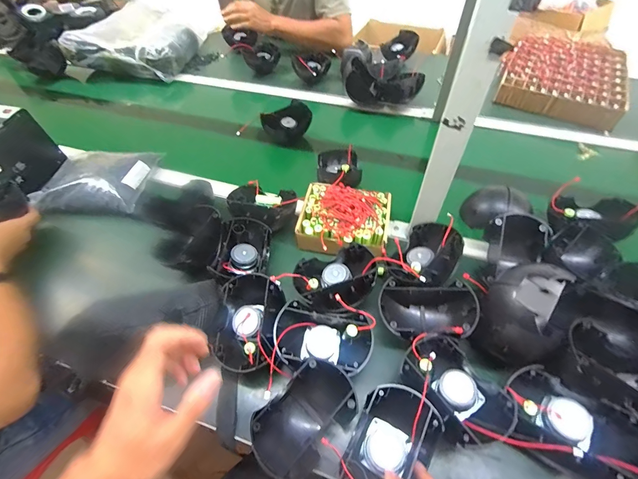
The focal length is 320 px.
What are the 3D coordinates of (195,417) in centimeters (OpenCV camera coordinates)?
(-11.0, 15.9, 28.2)

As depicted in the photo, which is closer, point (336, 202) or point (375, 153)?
point (336, 202)

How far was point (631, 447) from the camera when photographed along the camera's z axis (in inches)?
13.55

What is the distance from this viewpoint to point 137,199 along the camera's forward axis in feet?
2.256

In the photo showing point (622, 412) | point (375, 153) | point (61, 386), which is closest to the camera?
point (622, 412)

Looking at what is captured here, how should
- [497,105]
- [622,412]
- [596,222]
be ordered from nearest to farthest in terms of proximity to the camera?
[622,412] → [596,222] → [497,105]

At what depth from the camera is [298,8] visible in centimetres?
117.7

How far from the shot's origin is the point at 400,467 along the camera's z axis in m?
0.351

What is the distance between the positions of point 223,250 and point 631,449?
0.584 meters

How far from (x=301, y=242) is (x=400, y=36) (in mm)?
884

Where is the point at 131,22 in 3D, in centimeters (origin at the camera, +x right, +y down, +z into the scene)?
(-72.3, -83.6, 121.6)

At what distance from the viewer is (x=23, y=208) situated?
62.9cm

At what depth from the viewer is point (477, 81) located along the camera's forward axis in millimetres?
370

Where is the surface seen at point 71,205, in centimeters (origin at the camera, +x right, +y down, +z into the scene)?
(-54.1, -7.3, 69.0)

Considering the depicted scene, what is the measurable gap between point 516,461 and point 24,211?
3.065 feet

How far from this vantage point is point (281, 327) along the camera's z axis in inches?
17.35

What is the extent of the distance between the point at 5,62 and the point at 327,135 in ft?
4.929

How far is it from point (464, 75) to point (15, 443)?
0.951m

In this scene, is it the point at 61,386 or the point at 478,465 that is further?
the point at 61,386

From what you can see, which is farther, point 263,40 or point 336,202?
point 263,40

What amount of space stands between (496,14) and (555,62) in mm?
894

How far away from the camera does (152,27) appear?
46.50 inches

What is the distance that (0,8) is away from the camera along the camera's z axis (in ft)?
4.486
